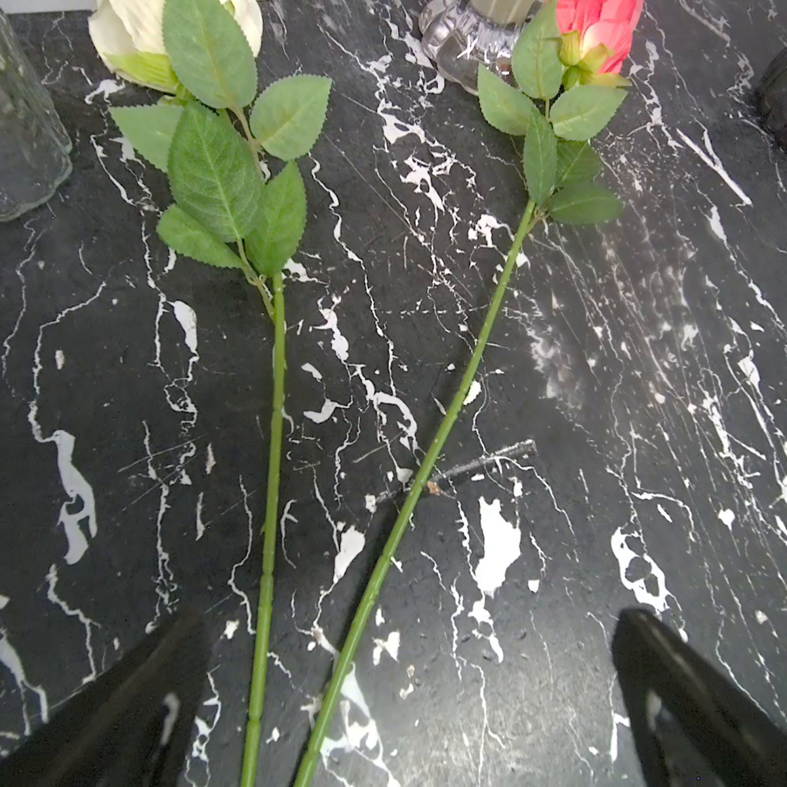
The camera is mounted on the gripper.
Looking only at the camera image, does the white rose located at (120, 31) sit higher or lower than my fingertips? higher
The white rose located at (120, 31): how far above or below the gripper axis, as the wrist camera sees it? up 5in
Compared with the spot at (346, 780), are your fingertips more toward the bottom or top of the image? top
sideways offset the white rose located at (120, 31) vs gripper left 6in
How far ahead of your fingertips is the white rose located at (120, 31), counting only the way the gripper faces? 8in
